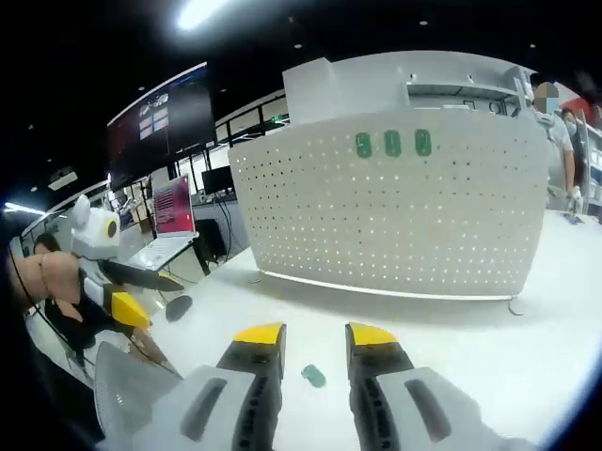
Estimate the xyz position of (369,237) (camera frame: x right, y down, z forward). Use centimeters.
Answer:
(10.9, 1.2, 37.9)

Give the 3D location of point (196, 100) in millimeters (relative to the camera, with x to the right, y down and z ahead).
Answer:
(-409, -458, 494)

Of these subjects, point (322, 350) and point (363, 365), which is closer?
point (363, 365)

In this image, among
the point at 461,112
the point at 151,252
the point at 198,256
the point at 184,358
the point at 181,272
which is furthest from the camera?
the point at 181,272

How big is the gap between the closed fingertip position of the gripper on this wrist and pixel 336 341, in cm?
24.3

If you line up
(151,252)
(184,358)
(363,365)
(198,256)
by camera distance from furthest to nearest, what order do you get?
(198,256) > (151,252) > (184,358) > (363,365)

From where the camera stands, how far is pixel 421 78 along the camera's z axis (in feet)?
4.640

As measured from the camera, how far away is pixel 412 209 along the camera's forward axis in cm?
31.8

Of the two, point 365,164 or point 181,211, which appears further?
point 181,211

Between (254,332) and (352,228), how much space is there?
0.325 meters

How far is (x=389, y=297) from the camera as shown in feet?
1.314

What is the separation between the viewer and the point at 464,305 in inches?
12.12

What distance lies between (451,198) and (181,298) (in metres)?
0.700

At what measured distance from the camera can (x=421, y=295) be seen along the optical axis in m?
0.371

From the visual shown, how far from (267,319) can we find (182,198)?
1.970 feet

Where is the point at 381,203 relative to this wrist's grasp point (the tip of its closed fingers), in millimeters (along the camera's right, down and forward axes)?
(111, -105, 213)

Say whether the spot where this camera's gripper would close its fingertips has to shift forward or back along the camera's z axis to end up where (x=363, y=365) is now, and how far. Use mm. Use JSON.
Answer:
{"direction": "back", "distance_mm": 64}

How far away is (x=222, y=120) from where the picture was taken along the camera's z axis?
4.160 m

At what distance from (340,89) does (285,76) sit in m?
0.923

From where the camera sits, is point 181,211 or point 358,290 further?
point 181,211

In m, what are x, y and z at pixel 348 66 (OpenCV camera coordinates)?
(0.521, -2.430, 2.154)

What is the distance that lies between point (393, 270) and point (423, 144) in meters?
0.250

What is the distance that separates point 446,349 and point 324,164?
404 millimetres

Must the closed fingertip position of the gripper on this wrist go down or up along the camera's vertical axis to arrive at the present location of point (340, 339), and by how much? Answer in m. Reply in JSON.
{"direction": "down", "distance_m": 0.143}

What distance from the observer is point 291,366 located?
11.02 inches

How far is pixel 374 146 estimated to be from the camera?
30.5 cm

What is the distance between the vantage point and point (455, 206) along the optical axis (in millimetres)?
276
